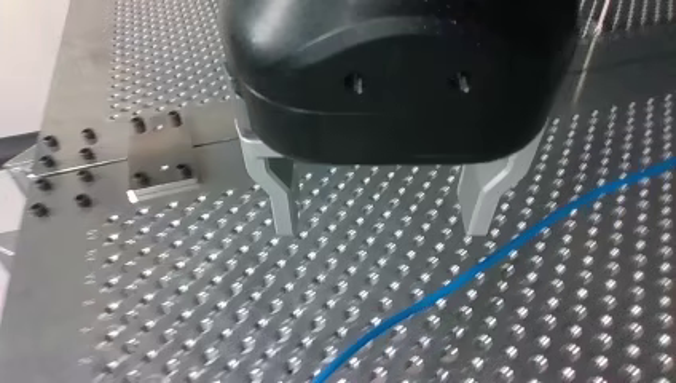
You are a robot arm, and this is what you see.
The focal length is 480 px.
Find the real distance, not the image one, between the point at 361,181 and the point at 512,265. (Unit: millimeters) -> 124 millimeters
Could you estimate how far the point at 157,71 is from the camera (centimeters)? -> 49.8 centimeters
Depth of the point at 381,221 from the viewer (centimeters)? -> 33.0 centimeters
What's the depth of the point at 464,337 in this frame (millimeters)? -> 262 millimeters
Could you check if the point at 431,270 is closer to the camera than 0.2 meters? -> No
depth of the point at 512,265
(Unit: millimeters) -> 298 millimeters
